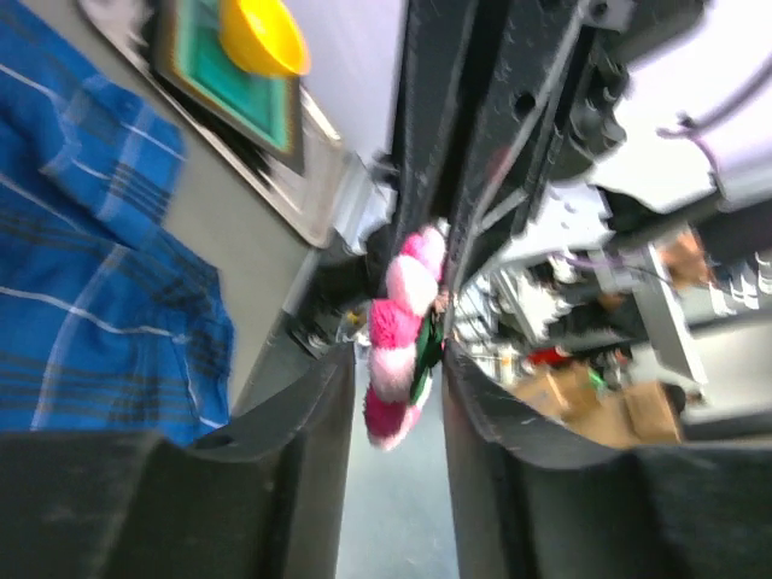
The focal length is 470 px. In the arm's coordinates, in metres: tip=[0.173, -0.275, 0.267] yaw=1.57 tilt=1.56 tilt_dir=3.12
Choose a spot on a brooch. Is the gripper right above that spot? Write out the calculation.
Brooch: pixel (398, 332)
Going straight down, the gripper lands at: (395, 350)
Offset right in the picture: about -0.023 m
Offset up in the picture: about -0.012 m, ignoring height (the point only appears above the landing spot because of the viewpoint)
Picture right, in the arm's axes = (cos(yaw), sin(yaw)) = (cos(1.57), sin(1.57)) = (0.001, 1.000)
Picture up, in the arm's axes = (-sin(yaw), cos(yaw)) = (-1.000, 0.001)
Move = offset right * picture right + offset up * picture up = -0.023 * (0.001, 1.000) + (-0.012) * (-1.000, 0.001) = (0.012, -0.023) m
Target = tip + move = (0.173, -0.275) + (0.012, -0.023) = (0.185, -0.298) m
Length of the move = sqrt(0.012^2 + (-0.023)^2) = 0.026 m
Lined up (within 0.02 m)? 0.026 >= 0.02, so no
